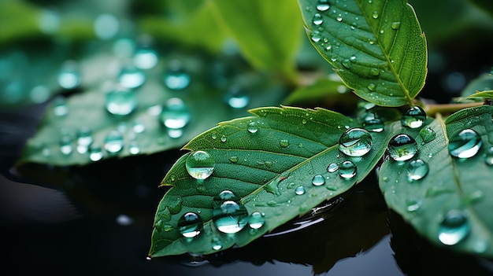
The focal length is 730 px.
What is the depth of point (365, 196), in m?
0.139
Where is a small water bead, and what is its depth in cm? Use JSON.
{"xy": [454, 227], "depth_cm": 11.1}
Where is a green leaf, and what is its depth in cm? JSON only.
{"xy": [260, 173], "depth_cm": 13.0}
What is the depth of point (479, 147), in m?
0.121
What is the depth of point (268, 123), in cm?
13.7
